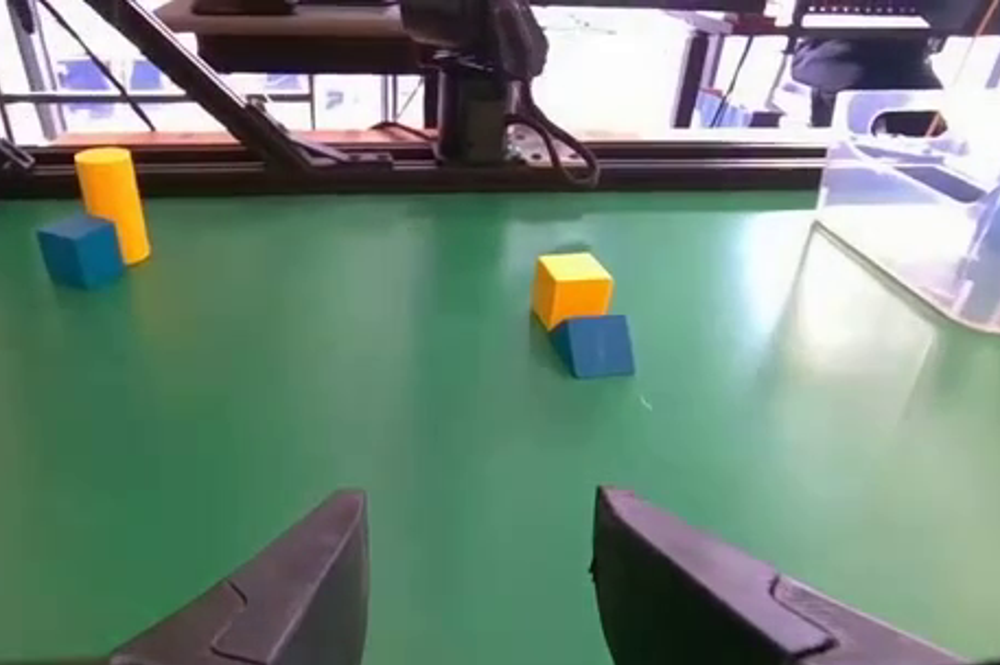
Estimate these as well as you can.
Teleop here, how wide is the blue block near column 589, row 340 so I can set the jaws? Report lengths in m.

0.034 m.

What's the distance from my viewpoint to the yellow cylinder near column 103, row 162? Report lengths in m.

0.378 m.

